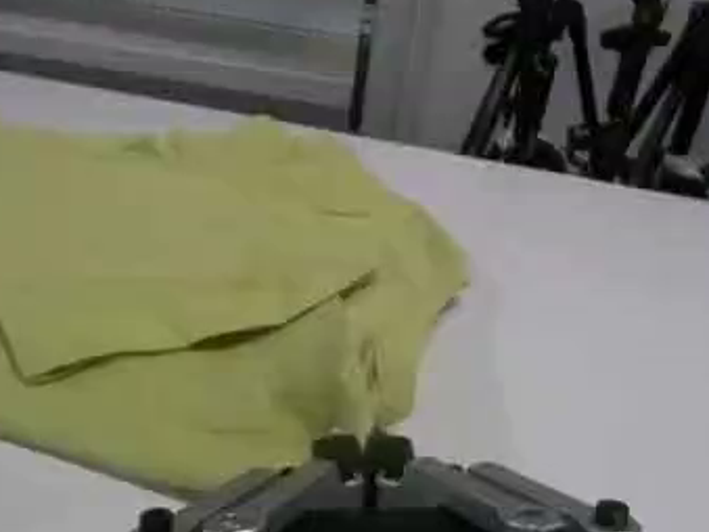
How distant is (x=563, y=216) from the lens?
0.51m

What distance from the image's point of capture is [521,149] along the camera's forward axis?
3.528ft

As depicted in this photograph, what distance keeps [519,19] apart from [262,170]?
29.59 inches

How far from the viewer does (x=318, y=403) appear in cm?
27.1

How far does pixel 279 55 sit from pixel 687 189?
73.2cm

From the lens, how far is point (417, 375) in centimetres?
30.5

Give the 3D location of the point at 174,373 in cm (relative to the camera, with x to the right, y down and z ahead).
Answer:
(-7.4, 4.5, 28.4)

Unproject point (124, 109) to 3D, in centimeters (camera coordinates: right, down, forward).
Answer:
(-20.0, -13.4, 60.4)

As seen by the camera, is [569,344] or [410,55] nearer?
[569,344]

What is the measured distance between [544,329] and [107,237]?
240 millimetres

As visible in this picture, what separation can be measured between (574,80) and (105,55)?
2.835 feet

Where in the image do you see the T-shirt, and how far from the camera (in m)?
(47, 239), 0.370 m

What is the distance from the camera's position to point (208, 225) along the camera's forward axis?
1.332ft

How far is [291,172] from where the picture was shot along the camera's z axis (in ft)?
1.64

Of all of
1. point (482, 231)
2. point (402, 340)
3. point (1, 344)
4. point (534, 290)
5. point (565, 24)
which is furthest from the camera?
point (565, 24)

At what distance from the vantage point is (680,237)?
495 mm

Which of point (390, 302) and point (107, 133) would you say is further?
point (107, 133)

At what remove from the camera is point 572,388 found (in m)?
0.31
